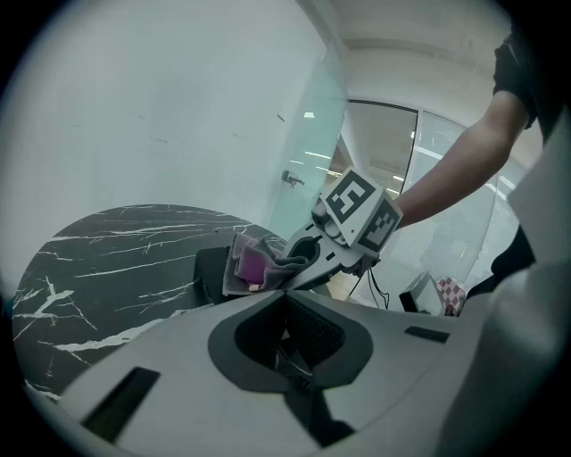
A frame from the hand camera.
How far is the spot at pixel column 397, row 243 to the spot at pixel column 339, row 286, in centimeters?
107.3 centimeters
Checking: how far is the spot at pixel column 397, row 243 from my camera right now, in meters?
1.389 meters
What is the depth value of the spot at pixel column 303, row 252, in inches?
8.5 inches
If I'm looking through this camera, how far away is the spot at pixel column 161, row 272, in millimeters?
210 millimeters
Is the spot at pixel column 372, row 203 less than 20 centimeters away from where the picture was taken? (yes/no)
Yes
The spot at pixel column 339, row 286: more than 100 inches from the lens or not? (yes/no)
No
